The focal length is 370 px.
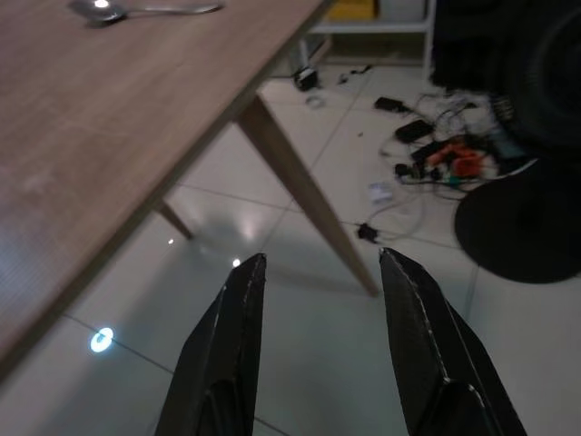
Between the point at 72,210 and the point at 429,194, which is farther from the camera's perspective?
the point at 429,194

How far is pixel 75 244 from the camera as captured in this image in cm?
24.1

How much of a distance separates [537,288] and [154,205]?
2.861ft

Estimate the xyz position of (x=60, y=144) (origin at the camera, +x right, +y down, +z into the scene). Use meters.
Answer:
(-0.193, -0.059, 0.305)

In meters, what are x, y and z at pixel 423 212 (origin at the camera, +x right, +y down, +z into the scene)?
(0.345, -0.012, 1.003)

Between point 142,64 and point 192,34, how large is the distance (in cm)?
5.8

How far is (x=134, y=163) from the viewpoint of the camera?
0.27 m

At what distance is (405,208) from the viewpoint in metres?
1.02

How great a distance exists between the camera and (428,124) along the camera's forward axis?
1.24 m

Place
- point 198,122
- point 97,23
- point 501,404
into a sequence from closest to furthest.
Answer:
1. point 501,404
2. point 198,122
3. point 97,23

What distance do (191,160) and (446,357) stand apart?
0.796 ft

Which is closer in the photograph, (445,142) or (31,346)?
(31,346)

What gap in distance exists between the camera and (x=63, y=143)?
12.05 inches

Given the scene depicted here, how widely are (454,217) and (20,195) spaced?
0.93 meters

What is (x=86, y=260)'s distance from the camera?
0.23 m

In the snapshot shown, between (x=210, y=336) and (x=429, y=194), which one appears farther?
(x=429, y=194)

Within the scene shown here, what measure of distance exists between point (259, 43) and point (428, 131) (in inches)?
40.20

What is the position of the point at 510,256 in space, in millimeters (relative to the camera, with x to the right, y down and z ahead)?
(505, 94, 871)

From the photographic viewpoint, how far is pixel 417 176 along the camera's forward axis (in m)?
1.09

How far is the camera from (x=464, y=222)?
37.31 inches

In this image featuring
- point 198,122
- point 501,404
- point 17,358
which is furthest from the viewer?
point 198,122

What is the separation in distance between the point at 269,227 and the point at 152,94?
29.95 inches

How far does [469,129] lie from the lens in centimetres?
119.2
